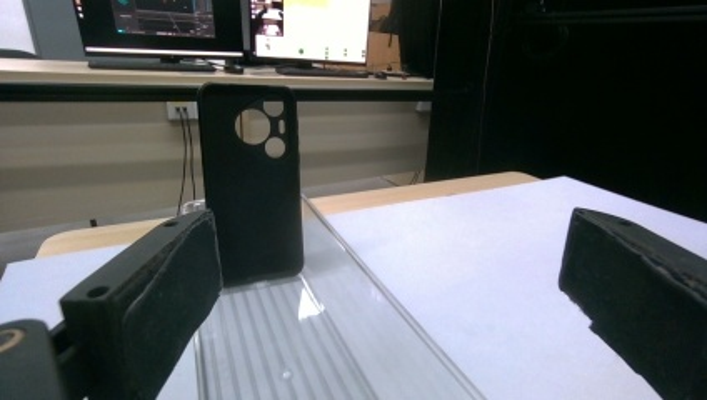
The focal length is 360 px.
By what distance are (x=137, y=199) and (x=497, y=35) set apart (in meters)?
1.520

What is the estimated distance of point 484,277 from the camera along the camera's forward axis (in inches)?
13.87

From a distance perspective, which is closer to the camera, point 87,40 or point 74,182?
point 74,182

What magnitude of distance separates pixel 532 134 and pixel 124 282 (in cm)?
172.7

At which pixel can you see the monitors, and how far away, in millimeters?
(225,27), 1599 millimeters

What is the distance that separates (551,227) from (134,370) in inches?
19.89

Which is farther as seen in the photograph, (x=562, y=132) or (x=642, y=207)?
(x=562, y=132)

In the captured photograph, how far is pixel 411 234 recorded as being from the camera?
0.426 meters

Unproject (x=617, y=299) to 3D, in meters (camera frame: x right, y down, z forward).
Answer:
(0.052, 0.020, 0.071)

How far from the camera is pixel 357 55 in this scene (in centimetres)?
195.2

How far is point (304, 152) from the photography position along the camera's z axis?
5.474 feet

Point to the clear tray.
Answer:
(334, 334)

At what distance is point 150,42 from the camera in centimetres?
149.5

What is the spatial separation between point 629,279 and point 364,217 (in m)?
0.392

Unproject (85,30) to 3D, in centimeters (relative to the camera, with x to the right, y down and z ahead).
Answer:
(-103.5, -65.4, 138.5)

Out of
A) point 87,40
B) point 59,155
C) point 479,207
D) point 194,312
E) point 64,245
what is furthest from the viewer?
point 87,40

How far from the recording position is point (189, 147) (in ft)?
4.480

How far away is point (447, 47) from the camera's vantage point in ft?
4.620

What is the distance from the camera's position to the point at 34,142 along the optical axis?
1.127 metres
